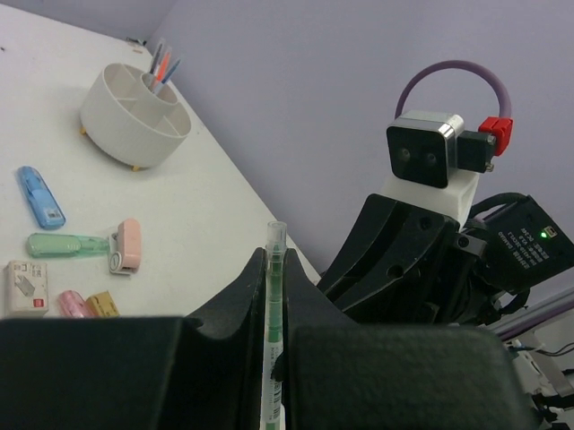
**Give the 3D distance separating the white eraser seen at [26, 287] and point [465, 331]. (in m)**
Measured in 3D, the distance from the white eraser seen at [26, 287] to point [465, 331] is 0.399 metres.

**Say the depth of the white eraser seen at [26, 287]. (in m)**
From where the picture was taken, the white eraser seen at [26, 287] is about 0.325 metres away.

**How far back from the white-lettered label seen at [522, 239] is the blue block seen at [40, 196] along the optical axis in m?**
From the viewpoint, the blue block seen at [40, 196] is farther than the white-lettered label seen at [522, 239] by approximately 0.160 metres.

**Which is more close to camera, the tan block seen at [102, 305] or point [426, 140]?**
Comparing the tan block seen at [102, 305] with point [426, 140], the nearer to the camera is point [426, 140].

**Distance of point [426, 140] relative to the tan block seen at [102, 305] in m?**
Straight-line distance, the tan block seen at [102, 305] to point [426, 140]: 0.359 metres.

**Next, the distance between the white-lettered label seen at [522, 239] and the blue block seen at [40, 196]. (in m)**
The distance from the white-lettered label seen at [522, 239] to the blue block seen at [40, 196] is 0.473 metres.

